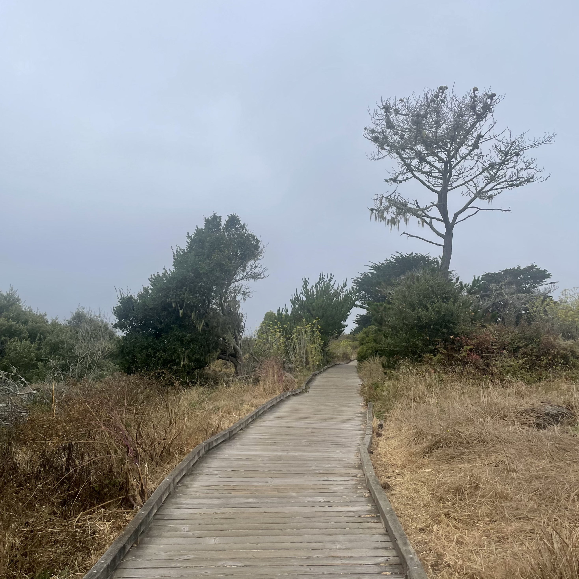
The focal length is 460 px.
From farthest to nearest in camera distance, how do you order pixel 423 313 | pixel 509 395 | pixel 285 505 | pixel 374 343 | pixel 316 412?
1. pixel 374 343
2. pixel 423 313
3. pixel 316 412
4. pixel 509 395
5. pixel 285 505

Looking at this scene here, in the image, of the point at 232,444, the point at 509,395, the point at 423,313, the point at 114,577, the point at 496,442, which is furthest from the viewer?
the point at 423,313

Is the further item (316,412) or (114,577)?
(316,412)

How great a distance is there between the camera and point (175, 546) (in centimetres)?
367

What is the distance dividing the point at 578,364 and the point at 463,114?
12.7 meters

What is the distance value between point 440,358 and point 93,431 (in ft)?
33.1

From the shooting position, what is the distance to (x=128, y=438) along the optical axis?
5.13m

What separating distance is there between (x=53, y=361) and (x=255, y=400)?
9.80 m

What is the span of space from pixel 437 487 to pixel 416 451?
129cm

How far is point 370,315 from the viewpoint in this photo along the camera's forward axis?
3322 centimetres

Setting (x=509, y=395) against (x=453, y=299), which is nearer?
(x=509, y=395)

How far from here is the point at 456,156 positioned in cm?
2125

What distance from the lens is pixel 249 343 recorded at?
1833 centimetres

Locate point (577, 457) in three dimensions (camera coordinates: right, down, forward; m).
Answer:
(3.23, 1.88, 5.16)

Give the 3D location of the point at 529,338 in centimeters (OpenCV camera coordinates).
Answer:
(715, 146, 1371)

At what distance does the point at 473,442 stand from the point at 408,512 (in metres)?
1.96

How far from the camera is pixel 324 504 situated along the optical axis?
462 cm

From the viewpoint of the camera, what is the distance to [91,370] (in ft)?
60.5

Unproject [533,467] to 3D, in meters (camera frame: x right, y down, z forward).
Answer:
(2.62, 1.91, 4.93)

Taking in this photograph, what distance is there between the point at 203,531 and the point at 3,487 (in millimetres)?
2335

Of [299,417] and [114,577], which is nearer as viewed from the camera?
[114,577]

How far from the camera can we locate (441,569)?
349 cm

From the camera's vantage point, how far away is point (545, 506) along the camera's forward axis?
4156mm
